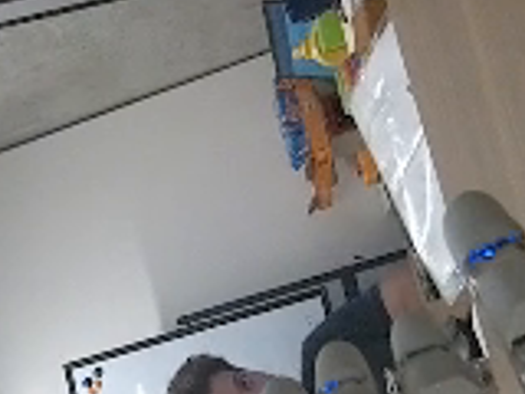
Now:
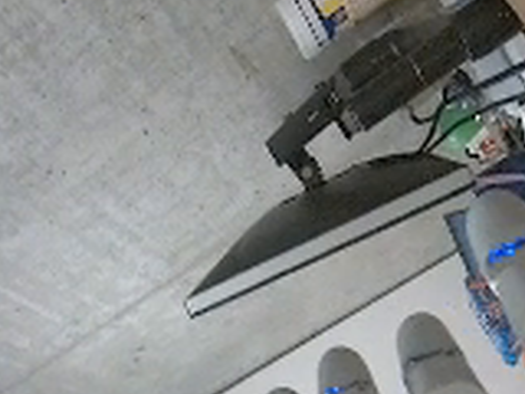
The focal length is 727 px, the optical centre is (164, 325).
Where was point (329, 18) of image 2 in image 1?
out of view
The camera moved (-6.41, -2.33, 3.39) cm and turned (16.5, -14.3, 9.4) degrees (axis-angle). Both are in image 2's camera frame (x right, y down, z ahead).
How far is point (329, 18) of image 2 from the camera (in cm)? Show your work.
Match in image 1: out of view, so can't triangulate
Depth ≈ 122.7 cm
